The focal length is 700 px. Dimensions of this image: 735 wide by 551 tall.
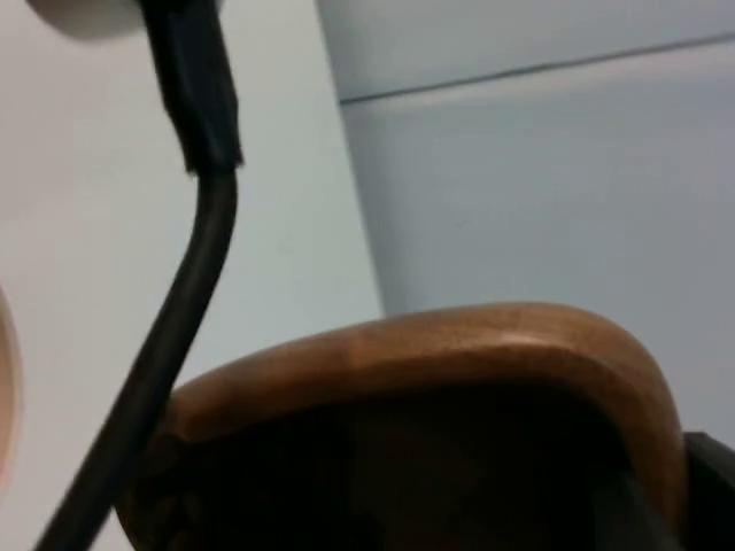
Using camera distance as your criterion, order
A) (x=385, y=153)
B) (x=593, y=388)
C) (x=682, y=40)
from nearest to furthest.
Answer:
(x=593, y=388)
(x=682, y=40)
(x=385, y=153)

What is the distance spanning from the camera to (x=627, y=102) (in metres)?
0.504

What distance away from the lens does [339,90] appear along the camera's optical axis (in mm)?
603

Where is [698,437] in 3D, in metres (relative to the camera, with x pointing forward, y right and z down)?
(0.116, 0.054, 0.023)

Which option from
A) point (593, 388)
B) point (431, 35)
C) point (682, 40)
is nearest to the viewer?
point (593, 388)

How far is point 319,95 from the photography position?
21.95 inches

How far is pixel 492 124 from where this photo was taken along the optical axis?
1.803 feet

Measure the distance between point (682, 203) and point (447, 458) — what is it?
463mm

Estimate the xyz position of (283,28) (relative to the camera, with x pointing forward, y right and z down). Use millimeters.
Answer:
(517, -61, -197)

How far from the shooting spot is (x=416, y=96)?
569mm

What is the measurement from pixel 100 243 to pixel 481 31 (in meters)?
0.314

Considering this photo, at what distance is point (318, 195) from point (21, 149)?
24.6 cm

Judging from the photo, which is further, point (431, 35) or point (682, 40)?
point (431, 35)

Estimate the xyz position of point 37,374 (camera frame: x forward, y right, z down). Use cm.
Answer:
(36.4, -16.9, 4.1)

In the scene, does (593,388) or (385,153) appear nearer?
(593,388)

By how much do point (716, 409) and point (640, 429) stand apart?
0.528m

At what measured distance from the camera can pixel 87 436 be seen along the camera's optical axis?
0.390 m

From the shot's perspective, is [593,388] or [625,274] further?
[625,274]

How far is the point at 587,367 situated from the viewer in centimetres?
9.7

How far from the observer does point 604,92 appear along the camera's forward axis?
0.508 m

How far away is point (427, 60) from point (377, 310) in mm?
221

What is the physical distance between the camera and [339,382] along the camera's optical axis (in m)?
0.104

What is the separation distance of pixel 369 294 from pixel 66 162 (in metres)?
0.308
